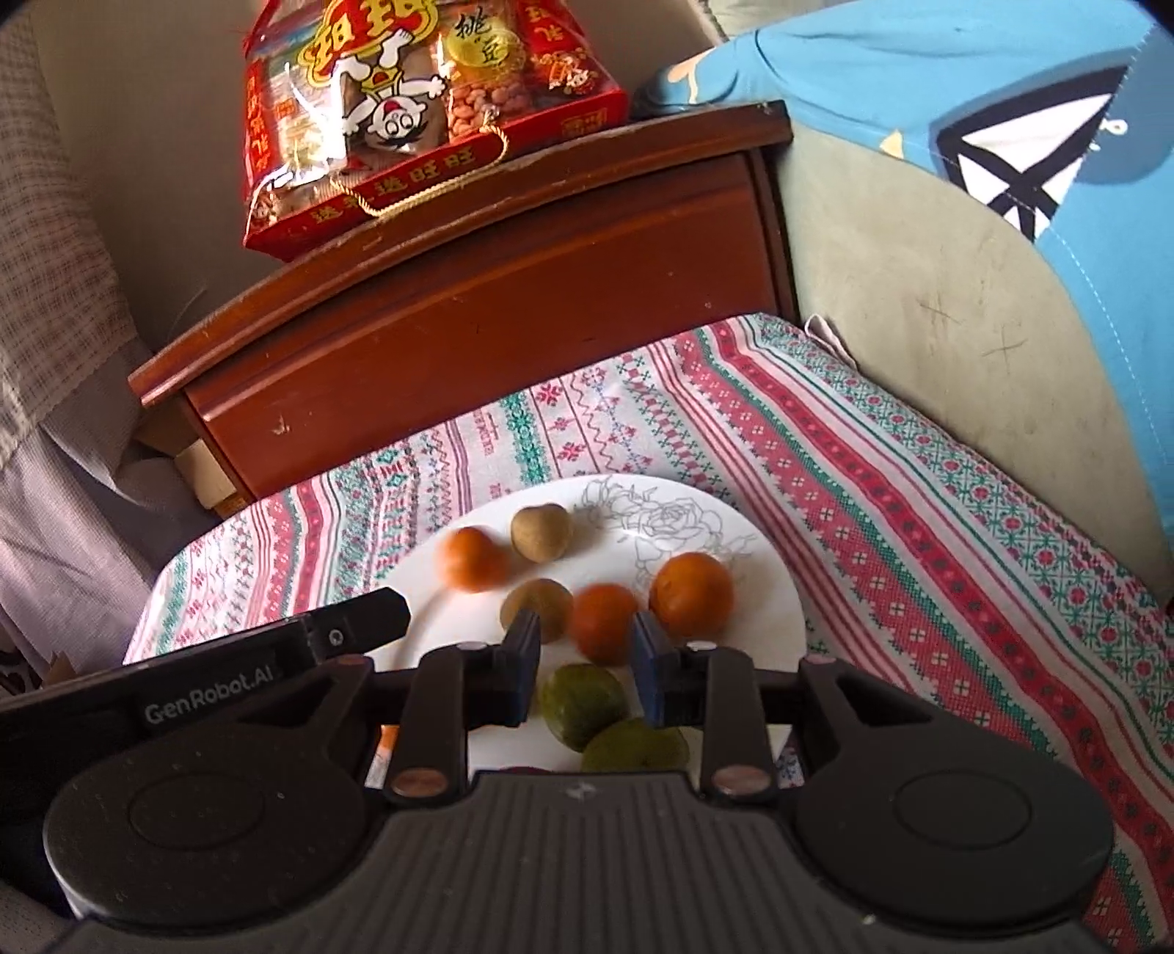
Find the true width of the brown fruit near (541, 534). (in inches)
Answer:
Probably around 1.2 inches.
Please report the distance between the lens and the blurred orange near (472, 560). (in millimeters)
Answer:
240 millimeters, roughly.
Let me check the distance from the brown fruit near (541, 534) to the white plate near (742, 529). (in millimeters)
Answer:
~89 millimeters
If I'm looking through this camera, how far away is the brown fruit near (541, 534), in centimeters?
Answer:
That's 24.8 centimeters.
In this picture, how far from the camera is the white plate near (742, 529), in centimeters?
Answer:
Estimated at 22.3 centimeters.
